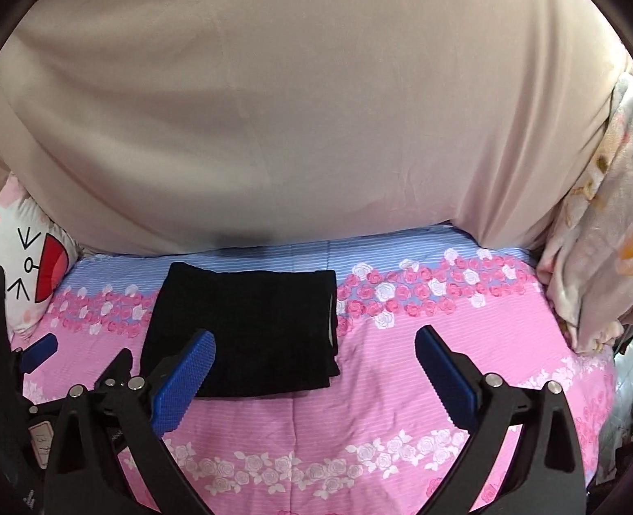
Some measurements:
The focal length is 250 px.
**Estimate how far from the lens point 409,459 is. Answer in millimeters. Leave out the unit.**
230

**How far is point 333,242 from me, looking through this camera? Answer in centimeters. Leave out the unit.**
49.8

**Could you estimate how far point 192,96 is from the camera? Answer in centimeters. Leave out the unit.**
20.4

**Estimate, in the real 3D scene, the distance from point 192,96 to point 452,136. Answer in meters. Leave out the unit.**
0.325

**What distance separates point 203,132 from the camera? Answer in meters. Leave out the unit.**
0.239

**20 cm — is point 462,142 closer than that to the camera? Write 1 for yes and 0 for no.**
0

